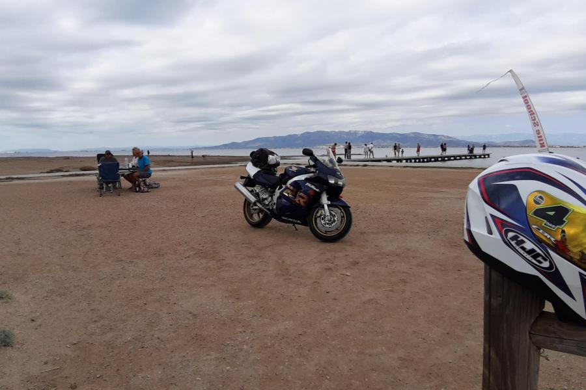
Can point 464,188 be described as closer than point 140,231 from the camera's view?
No

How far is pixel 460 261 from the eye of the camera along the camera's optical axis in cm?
521

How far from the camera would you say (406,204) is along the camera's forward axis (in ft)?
32.3

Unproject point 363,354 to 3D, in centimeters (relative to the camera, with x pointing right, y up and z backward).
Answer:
(53, -120, -300)

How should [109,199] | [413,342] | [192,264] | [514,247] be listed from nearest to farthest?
1. [514,247]
2. [413,342]
3. [192,264]
4. [109,199]

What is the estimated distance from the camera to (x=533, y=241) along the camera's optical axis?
4.00 ft

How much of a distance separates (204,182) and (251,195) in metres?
9.60

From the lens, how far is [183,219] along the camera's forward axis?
8.15 metres

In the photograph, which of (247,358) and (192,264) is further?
(192,264)

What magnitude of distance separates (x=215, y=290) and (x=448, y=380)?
2478mm

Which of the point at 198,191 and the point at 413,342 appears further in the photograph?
the point at 198,191

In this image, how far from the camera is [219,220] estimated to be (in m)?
8.04

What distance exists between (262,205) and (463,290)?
3779 mm

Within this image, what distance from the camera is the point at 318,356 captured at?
2982mm

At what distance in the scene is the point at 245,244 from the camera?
6.19 meters

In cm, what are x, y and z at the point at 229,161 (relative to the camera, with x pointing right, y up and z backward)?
(-644, 340, -4056)

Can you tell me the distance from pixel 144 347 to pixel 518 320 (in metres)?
2.76

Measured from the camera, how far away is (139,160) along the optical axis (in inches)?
494

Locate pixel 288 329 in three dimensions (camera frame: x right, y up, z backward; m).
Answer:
(-0.04, -1.15, -3.40)

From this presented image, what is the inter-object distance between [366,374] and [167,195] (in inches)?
393

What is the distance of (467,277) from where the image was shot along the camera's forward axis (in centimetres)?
462

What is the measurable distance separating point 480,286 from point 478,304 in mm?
512

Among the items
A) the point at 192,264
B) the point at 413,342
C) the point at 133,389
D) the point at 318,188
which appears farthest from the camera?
the point at 318,188
